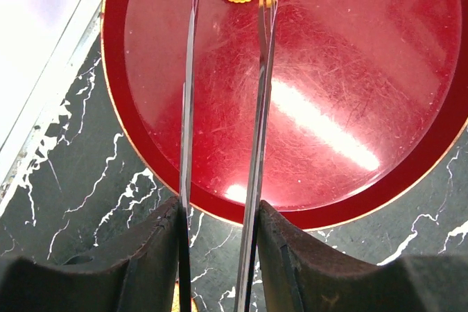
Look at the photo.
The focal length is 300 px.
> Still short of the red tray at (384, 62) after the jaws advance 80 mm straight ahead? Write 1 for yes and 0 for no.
1
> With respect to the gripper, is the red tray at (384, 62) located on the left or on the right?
Right.
